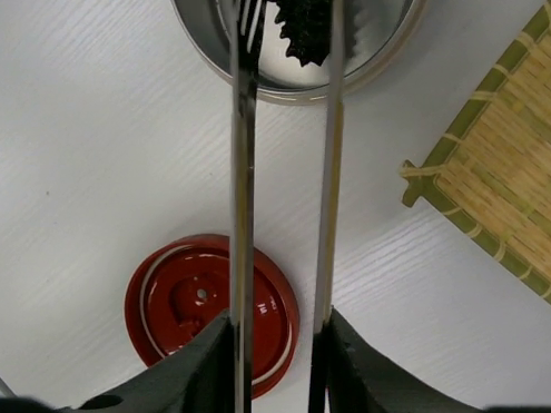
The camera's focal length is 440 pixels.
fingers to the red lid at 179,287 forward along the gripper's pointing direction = 9.1 cm.
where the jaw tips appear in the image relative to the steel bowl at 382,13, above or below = Below.
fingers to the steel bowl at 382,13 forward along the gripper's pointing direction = 14.7 cm.
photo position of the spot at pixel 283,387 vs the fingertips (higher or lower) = Lower.
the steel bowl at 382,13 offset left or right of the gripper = Right: 5.0 cm.
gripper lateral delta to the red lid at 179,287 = Left: 6.9 cm.
